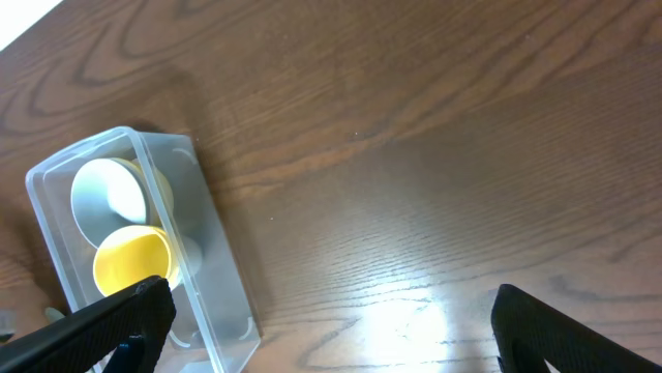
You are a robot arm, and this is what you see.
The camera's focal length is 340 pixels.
- For this photo, is the spot at x=81, y=218 or the spot at x=432, y=255 closer to the camera?
- The spot at x=432, y=255
- Is the spot at x=450, y=314 out past 600 mm from the camera?
- No
- depth of the spot at x=507, y=337
- 85 mm
